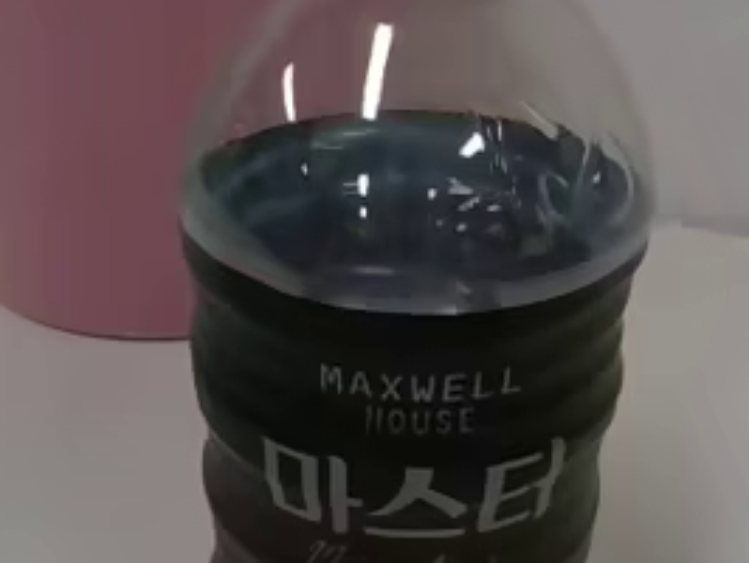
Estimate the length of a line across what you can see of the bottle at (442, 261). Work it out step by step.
Physical span ~ 6.2 cm
Edge pixels: (190, 261), (637, 261)
Span in pixels = 637 - 190 = 447 px
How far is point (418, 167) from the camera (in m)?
0.14
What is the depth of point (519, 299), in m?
0.14
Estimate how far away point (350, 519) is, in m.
0.16
